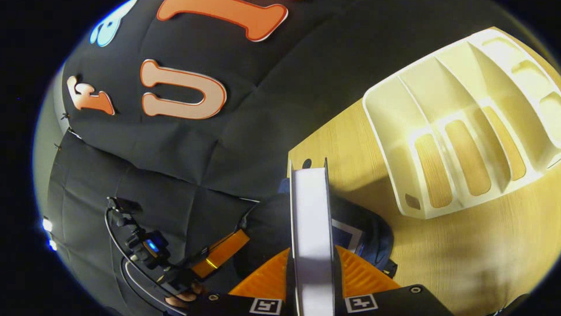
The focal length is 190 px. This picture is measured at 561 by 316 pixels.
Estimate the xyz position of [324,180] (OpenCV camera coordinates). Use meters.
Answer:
(0.035, 0.021, 0.145)

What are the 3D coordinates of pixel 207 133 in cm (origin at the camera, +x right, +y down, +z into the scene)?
(-29.3, -11.2, 69.4)

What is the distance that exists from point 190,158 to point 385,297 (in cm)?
82.2

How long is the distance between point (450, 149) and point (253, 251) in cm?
43.4

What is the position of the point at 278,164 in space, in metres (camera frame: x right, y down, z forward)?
(-0.011, 0.034, 0.886)

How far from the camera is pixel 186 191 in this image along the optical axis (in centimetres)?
77.6

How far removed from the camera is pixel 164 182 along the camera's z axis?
0.719m

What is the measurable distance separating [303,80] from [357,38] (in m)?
0.201

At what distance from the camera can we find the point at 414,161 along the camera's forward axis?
32.5 cm

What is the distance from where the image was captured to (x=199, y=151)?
0.737 m

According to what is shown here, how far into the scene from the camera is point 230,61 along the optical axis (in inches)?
15.08

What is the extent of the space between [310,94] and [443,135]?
1.262 feet

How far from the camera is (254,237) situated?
290 millimetres

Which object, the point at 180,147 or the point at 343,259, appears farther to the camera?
the point at 180,147

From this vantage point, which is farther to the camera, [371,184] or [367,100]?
[371,184]

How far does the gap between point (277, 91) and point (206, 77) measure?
0.203 meters

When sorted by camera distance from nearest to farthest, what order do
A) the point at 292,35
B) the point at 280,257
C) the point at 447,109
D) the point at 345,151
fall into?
1. the point at 280,257
2. the point at 447,109
3. the point at 292,35
4. the point at 345,151

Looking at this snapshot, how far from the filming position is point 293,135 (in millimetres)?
740

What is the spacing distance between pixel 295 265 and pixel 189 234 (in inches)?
36.01

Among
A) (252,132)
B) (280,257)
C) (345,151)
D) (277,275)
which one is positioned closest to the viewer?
(277,275)

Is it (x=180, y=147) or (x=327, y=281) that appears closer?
(x=327, y=281)

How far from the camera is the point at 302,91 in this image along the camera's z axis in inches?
19.78

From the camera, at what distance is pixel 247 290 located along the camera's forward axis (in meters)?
0.076
